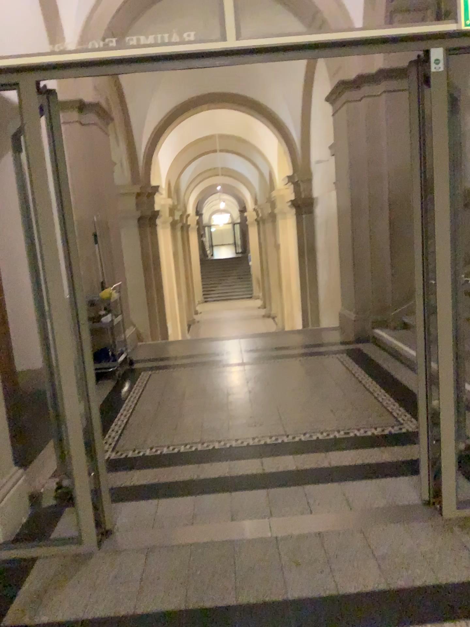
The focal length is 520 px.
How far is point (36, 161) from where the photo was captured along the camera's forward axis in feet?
7.16

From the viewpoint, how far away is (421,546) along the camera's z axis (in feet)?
7.48

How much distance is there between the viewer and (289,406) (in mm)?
4188

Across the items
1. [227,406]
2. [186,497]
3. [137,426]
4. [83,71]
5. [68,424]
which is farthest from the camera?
[227,406]

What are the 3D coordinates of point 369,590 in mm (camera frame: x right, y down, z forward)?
(526, 1096, 2035)

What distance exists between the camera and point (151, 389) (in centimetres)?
492

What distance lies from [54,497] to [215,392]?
76.9 inches

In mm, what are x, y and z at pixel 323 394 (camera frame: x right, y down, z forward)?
(744, 705, 4414)

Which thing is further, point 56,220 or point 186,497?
point 186,497

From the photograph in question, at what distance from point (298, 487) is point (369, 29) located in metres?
2.28

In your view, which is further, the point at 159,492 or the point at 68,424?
the point at 159,492

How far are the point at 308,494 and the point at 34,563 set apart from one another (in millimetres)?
1390

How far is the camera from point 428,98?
222cm

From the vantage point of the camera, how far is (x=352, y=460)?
10.3 feet

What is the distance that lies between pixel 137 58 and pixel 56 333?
122cm

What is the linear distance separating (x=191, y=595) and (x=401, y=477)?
1.39 m

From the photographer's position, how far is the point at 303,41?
213 centimetres

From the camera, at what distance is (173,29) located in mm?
2215

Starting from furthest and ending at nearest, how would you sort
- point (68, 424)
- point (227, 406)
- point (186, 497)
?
point (227, 406) → point (186, 497) → point (68, 424)

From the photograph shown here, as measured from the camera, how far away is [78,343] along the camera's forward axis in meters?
2.42

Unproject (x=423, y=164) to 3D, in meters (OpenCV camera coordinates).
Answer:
(0.83, -0.66, 2.30)

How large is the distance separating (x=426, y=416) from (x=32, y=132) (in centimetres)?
224

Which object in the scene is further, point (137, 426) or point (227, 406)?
point (227, 406)
